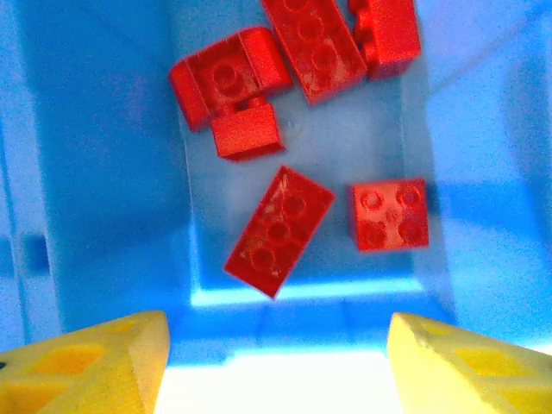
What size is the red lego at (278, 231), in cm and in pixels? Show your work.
Actual span ~ 6.3 cm
Endpoints: (248, 283), (309, 179)
Span in the image = sqrt((309 - 248)**2 + (283 - 179)**2) = 121 px
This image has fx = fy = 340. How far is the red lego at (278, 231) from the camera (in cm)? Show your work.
Distance = focal length * actual span / span in the image = 340 * 6.3 / 121 = 17.7 cm
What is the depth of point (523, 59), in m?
0.093
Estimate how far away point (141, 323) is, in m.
0.081
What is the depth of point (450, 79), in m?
0.130
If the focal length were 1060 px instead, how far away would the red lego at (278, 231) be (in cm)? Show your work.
Distance = focal length * actual span / span in the image = 1060 * 6.3 / 121 = 55.2 cm
